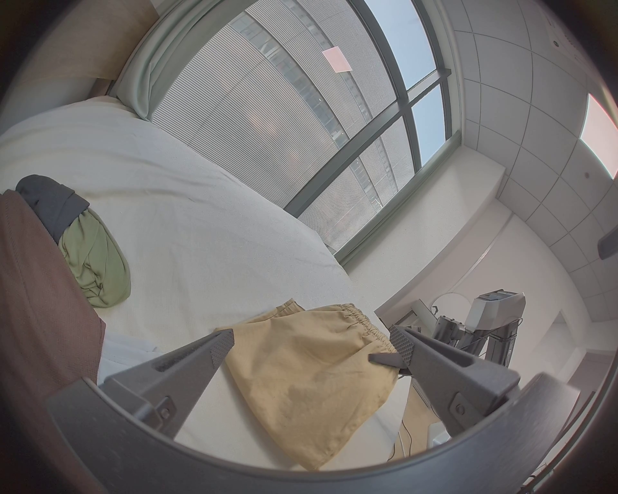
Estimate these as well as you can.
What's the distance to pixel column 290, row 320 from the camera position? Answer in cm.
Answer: about 27.2 cm
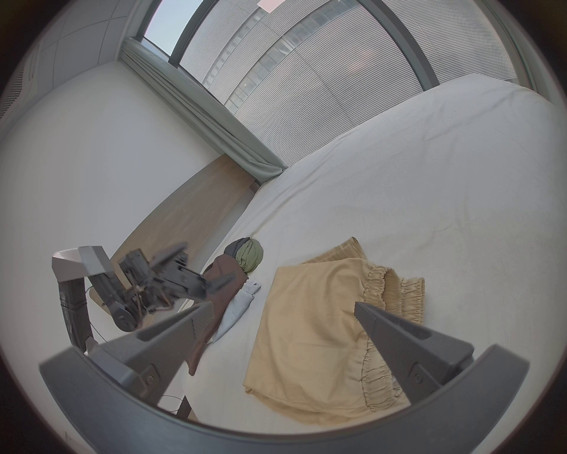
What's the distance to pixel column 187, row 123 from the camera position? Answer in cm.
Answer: about 111.7 cm
